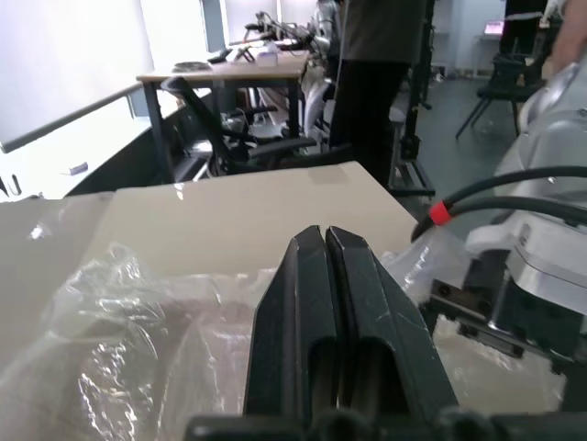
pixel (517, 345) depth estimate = 16 cm
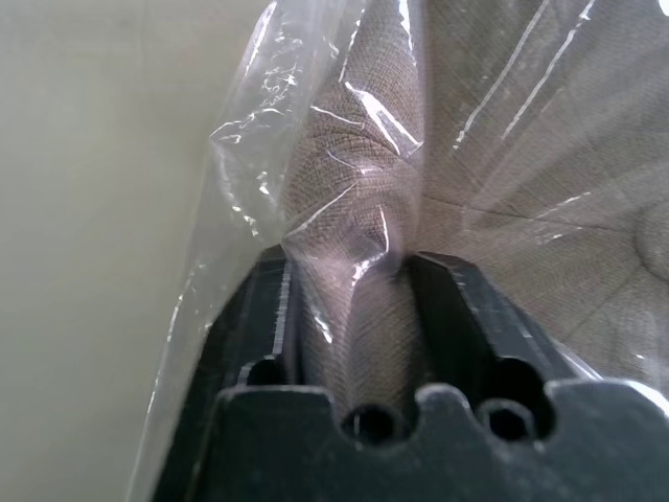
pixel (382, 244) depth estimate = 9 cm
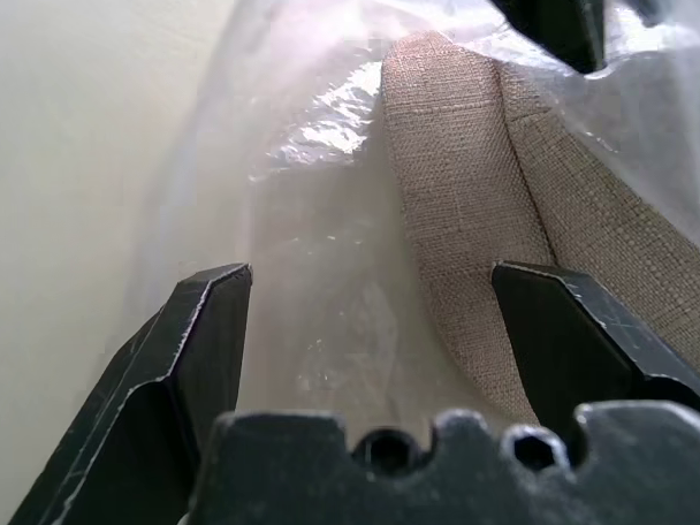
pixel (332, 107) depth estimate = 13 cm
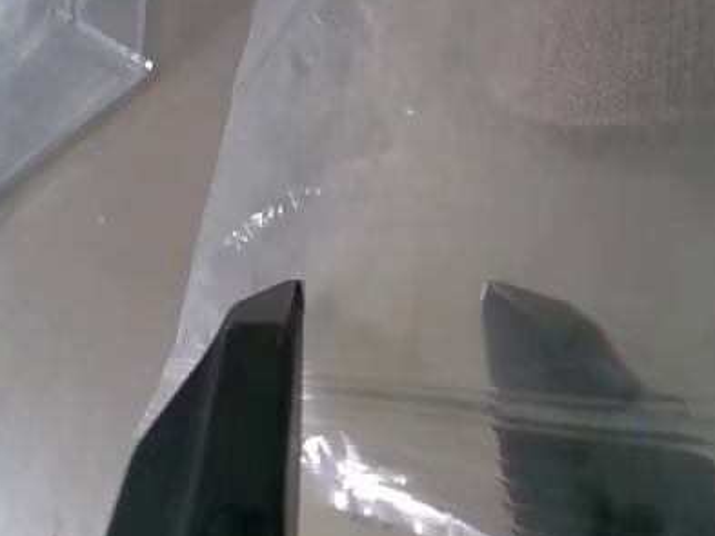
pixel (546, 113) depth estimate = 12 cm
